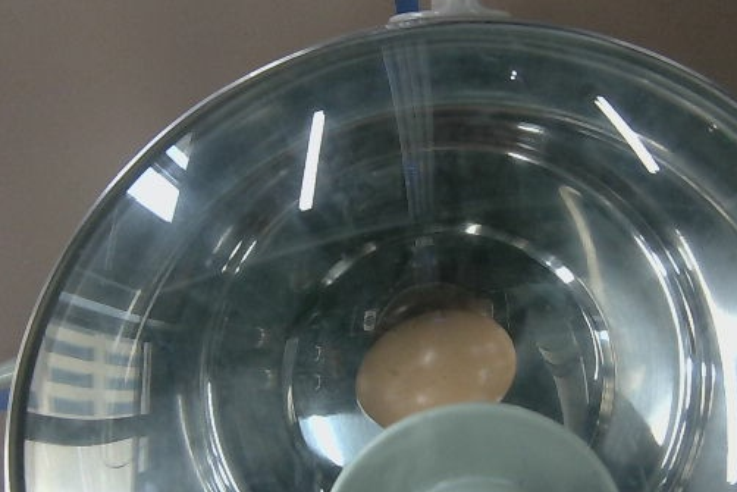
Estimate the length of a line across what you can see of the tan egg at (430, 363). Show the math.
Actual span ≈ 6.0 cm
Edges: (358, 380), (512, 345)
Span in the image = √((512 − 358)² + (380 − 345)²) = 158 px
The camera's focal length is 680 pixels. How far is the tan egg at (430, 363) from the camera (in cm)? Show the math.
Depth = focal length × actual span ÷ span in the image = 680 × 6.0 ÷ 158 = 25.8 cm
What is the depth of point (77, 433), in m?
0.188
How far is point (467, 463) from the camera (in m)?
0.151
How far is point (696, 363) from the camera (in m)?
0.240
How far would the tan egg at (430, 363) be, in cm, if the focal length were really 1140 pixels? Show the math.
Depth = focal length × actual span ÷ span in the image = 1140 × 6.0 ÷ 158 = 43.3 cm
